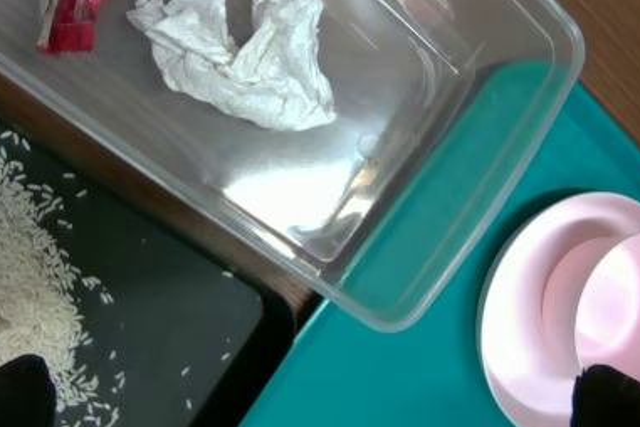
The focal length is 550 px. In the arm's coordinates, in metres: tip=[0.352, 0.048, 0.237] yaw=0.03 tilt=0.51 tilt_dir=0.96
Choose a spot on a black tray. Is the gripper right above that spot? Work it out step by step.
Black tray: pixel (188, 316)
Where the gripper would land: (186, 227)
Offset right in the image ≈ 0.000 m
Offset up in the image ≈ -0.055 m
Image right, in the arm's axes = (cos(yaw), sin(yaw)) = (cos(0.03), sin(0.03)) = (1.000, 0.030)
Image up, in the arm's axes = (-sin(yaw), cos(yaw)) = (-0.030, 1.000)
Move = offset right × image right + offset up × image up = 0.000 × (1.000, 0.030) + (-0.055) × (-0.030, 1.000) = (0.002, -0.055) m
Goal = tip + move = (0.352, 0.048) + (0.002, -0.055) = (0.354, -0.007) m
Distance to move = √(0.002² + (-0.055)²) = 0.055 m
Lined up (within 0.02 m)? 0.055 ≥ 0.02, so no
